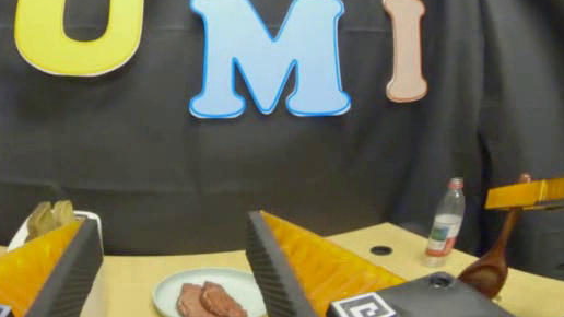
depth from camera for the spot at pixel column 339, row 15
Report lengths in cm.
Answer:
80.4 centimeters.
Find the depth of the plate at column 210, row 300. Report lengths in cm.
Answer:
59.6 centimeters.
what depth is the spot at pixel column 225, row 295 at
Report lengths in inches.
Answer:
24.7 inches.
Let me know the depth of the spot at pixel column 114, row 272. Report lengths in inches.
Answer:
27.0 inches.
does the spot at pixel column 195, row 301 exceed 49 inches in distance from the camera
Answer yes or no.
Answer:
No.
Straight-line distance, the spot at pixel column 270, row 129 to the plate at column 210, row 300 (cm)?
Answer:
44.4 centimeters.
